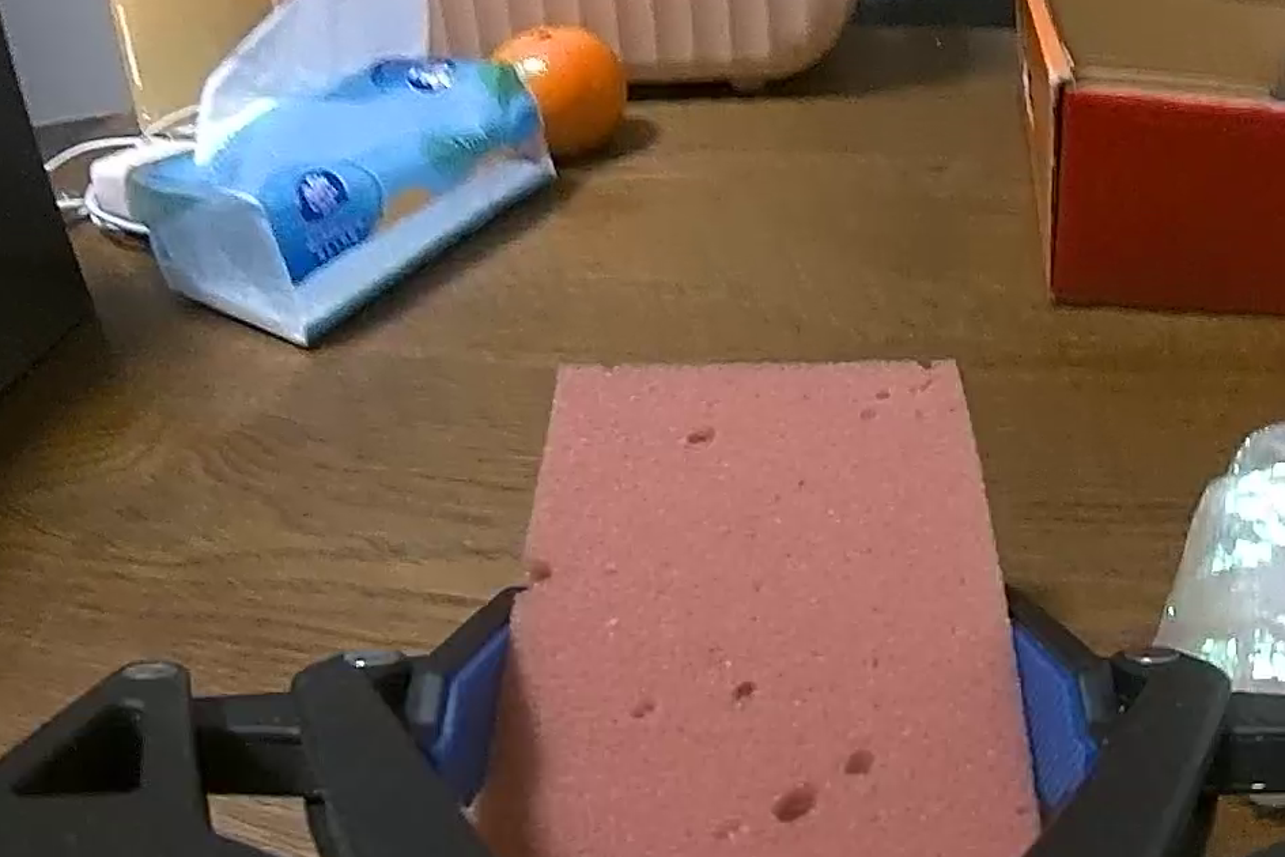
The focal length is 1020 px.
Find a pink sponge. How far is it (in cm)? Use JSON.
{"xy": [766, 610], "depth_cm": 13.2}
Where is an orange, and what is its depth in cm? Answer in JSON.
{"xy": [569, 86], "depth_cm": 41.1}
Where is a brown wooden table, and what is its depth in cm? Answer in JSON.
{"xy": [256, 487], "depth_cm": 25.6}
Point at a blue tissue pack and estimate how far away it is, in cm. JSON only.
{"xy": [351, 188], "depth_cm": 31.2}
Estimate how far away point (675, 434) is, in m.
0.157
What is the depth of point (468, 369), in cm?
30.1
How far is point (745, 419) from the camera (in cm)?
15.8
